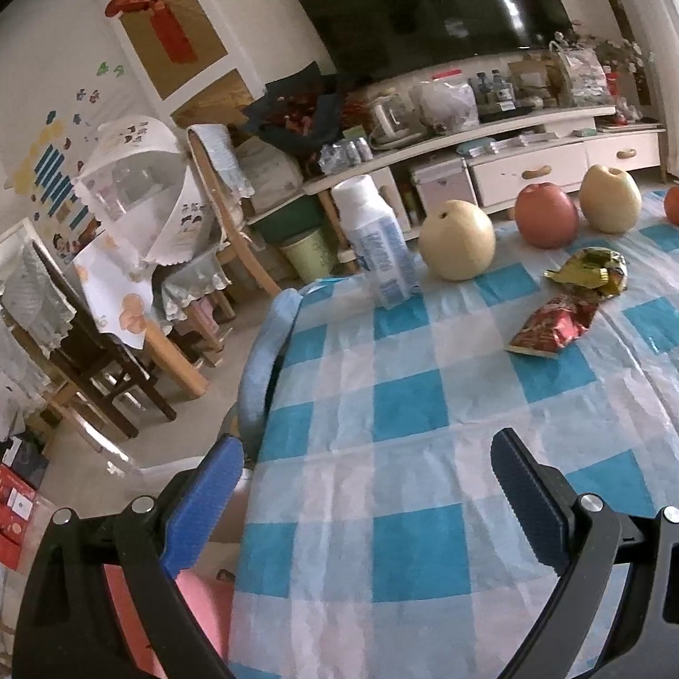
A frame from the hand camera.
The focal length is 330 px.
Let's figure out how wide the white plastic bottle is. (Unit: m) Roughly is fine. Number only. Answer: 0.05
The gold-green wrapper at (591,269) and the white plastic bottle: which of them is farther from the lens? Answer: white plastic bottle
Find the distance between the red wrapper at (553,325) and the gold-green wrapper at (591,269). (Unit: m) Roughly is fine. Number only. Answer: 0.06
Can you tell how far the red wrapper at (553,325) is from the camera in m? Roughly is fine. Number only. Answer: 0.20
